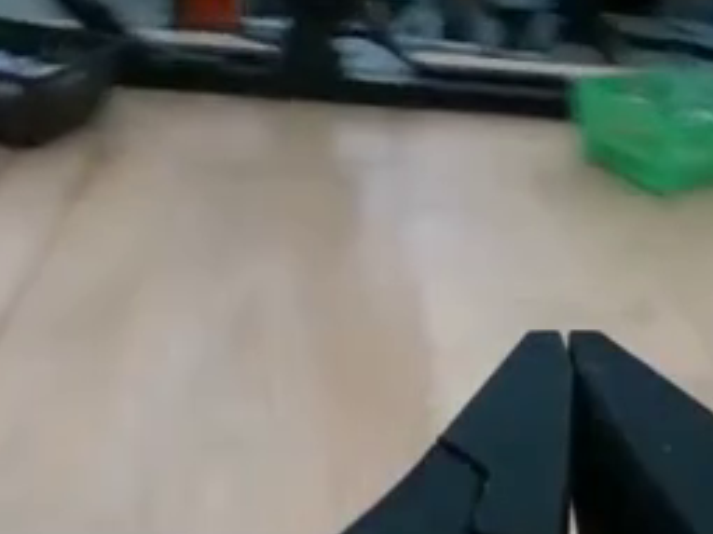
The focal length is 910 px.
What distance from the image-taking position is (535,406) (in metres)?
0.082

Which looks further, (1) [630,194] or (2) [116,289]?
(1) [630,194]

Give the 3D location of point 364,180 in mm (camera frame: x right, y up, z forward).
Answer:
(7, 56, 589)

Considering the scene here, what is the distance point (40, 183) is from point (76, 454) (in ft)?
0.787

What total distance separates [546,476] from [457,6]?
7.819ft

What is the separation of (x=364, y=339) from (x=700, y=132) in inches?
12.37

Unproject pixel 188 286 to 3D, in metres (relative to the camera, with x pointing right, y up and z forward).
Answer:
(-0.078, -0.009, 0.453)

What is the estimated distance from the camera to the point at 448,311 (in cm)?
45.3

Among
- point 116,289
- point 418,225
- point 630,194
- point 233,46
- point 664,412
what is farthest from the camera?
point 233,46

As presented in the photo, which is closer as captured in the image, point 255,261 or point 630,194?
point 255,261

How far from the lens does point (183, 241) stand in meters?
0.494

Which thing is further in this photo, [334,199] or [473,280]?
[334,199]

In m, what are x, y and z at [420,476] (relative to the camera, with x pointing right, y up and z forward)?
(0.005, -0.016, 0.071)

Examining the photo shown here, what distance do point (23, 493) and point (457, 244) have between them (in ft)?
0.881

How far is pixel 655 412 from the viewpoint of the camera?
7.9 cm

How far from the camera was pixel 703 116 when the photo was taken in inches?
24.61

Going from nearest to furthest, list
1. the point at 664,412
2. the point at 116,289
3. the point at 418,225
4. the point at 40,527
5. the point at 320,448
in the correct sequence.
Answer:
the point at 664,412 → the point at 40,527 → the point at 320,448 → the point at 116,289 → the point at 418,225

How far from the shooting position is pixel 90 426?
359 mm

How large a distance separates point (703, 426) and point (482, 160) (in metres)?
0.574

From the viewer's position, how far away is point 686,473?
6.8 centimetres

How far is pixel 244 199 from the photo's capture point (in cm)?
54.7

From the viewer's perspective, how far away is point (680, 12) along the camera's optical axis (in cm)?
256.4

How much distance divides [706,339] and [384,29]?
16.69 inches
